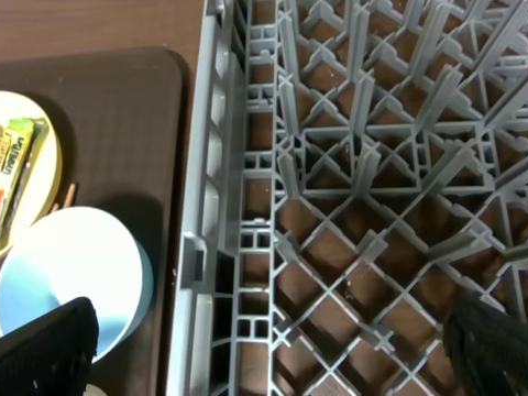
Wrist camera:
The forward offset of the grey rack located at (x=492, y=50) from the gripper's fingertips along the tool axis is 227 mm.
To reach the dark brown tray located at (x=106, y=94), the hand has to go left.
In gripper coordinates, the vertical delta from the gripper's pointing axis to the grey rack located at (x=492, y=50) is 61 mm up.
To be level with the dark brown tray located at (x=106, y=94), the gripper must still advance 302 mm.
